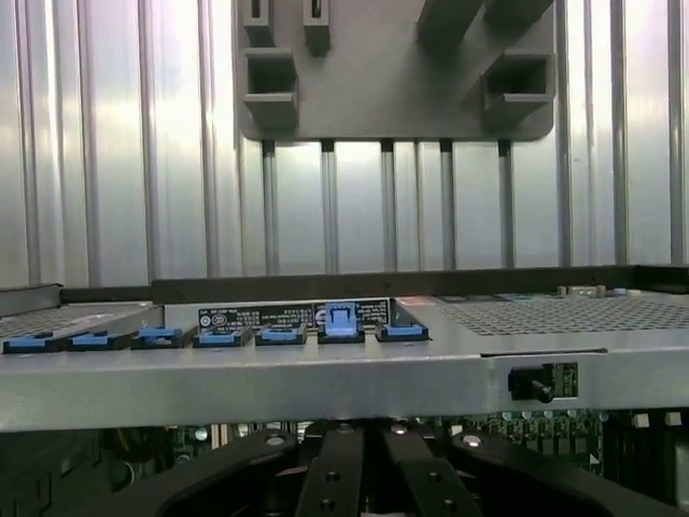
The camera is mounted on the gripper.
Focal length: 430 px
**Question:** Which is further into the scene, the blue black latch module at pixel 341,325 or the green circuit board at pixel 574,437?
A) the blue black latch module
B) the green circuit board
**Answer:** B

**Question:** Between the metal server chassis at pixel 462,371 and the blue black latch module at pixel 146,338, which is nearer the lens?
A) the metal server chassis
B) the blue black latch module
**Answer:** A

